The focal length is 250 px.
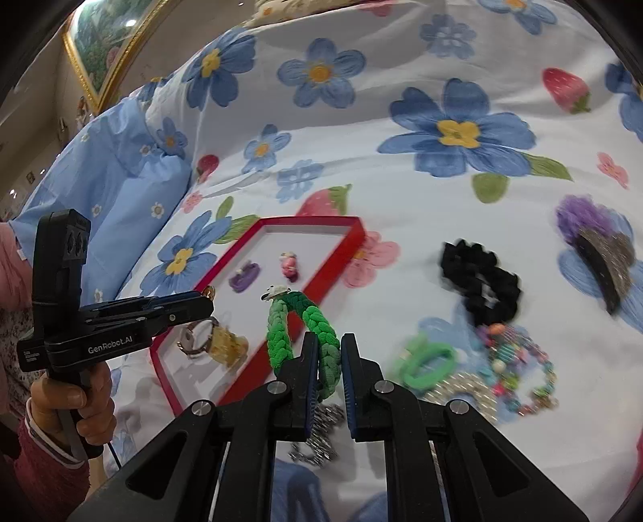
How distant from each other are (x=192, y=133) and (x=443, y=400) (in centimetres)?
83.2

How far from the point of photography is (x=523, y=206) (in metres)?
0.216

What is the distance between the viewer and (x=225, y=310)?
1.038 ft

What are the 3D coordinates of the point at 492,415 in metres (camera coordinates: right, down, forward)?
(0.111, 0.094, 0.119)

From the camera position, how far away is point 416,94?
354 mm

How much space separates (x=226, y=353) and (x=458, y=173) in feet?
1.195

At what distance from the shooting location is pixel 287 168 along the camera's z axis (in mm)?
481

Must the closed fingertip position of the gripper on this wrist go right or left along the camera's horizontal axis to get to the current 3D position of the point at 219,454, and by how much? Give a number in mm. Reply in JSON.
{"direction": "left", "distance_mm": 33}

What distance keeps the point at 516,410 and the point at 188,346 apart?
1.168 feet

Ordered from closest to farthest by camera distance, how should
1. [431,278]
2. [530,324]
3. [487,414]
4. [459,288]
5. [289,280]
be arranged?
[487,414] → [530,324] → [459,288] → [431,278] → [289,280]

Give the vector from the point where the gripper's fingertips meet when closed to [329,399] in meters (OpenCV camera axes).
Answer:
(0.001, 0.063, 0.053)

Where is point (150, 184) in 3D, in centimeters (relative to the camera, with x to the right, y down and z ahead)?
(-55.1, -28.5, 59.5)

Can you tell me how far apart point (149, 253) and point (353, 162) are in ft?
1.929

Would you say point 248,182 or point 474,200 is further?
point 248,182

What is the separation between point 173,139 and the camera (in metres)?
0.615

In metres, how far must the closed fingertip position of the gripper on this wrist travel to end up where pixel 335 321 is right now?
0.104

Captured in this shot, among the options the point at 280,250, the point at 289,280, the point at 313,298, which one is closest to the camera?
the point at 313,298

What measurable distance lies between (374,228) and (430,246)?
77mm

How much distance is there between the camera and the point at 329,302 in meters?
0.251

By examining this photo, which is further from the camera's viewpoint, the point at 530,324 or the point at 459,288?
the point at 459,288

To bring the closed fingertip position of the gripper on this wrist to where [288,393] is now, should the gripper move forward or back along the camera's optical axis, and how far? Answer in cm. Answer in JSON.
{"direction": "back", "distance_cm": 5.8}

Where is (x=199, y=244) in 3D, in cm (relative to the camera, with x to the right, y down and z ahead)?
(-26.8, -6.7, 47.5)

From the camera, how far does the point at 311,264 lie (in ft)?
0.993

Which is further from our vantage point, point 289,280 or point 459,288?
point 289,280

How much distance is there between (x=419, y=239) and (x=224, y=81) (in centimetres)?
58.3

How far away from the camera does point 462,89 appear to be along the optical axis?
31.1cm

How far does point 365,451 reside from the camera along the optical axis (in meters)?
0.143
